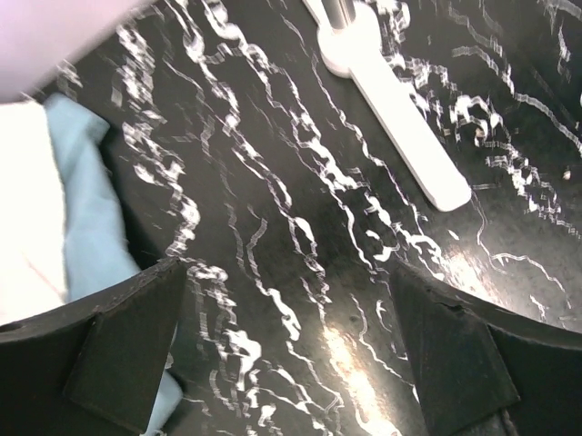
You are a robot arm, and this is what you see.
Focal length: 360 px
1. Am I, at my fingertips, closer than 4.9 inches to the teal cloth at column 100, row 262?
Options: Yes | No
No
